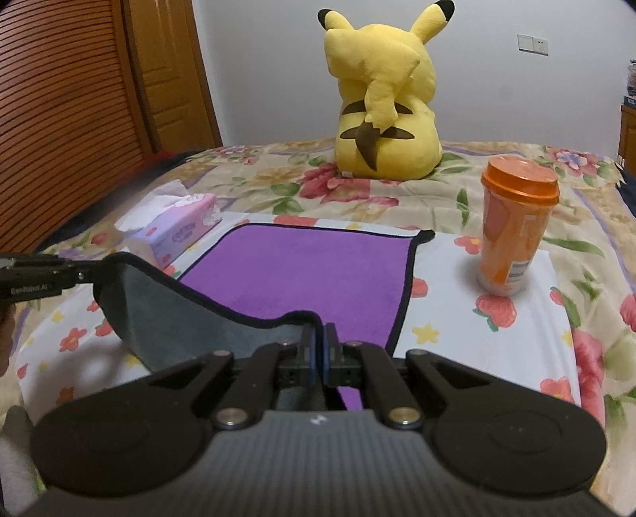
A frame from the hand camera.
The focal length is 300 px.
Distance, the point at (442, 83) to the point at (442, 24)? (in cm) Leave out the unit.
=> 88.6
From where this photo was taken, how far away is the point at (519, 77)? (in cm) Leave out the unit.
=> 99.7
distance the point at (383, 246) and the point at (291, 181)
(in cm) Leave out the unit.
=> 39.4
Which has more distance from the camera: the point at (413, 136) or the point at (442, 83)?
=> point at (442, 83)
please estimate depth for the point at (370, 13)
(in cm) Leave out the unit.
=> 109.3
